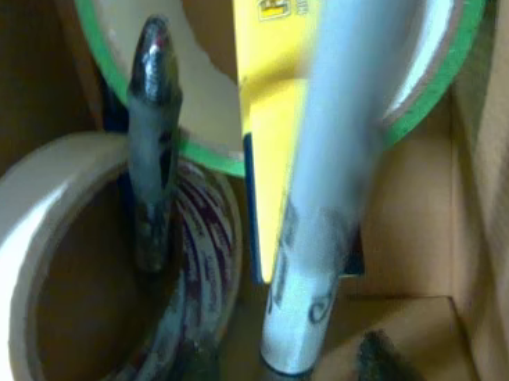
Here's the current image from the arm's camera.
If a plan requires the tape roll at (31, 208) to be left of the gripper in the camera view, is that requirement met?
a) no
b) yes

b

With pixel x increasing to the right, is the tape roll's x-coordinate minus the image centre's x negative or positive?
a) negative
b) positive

a

